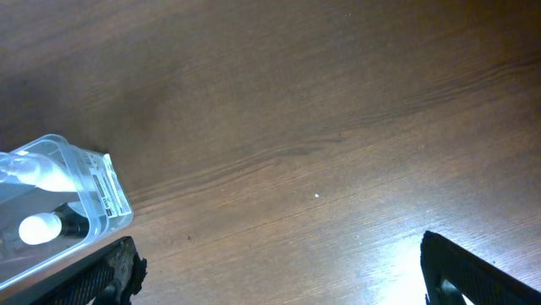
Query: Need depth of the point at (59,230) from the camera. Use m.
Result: 0.293 meters
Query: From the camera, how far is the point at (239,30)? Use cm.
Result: 41.8 centimeters
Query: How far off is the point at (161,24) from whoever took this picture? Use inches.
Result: 16.7 inches
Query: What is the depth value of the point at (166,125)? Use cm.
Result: 40.6 centimeters
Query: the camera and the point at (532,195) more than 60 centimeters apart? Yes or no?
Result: no
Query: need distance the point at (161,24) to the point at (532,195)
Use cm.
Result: 58.9 centimeters
